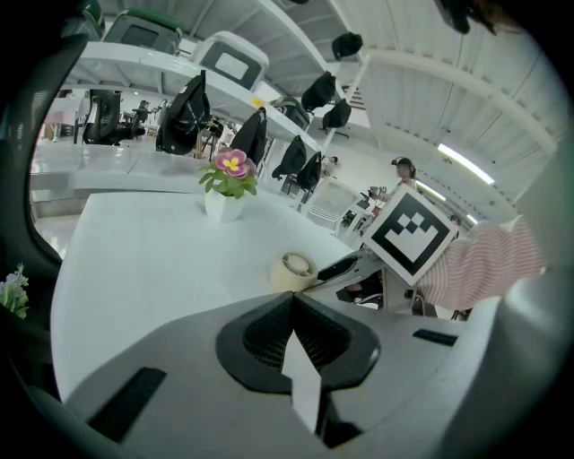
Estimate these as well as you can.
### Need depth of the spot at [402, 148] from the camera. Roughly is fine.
Roughly 110 in from the viewpoint.

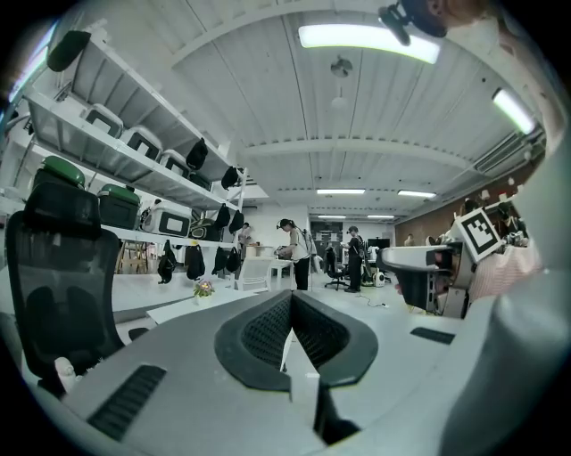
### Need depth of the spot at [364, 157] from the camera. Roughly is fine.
Roughly 94 in from the viewpoint.

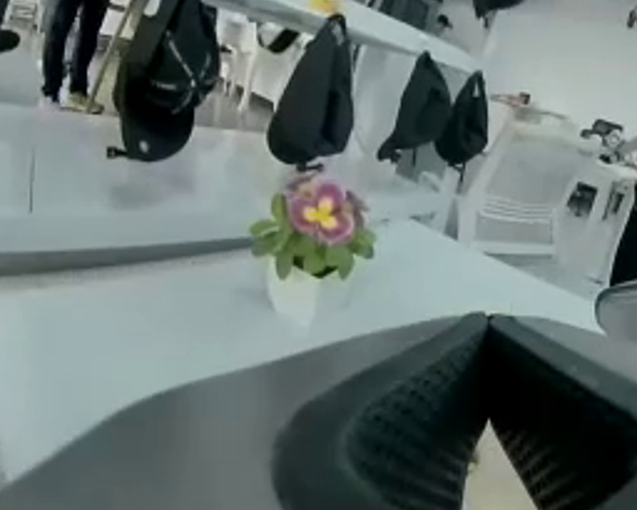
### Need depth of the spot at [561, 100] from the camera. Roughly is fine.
Roughly 139 in from the viewpoint.

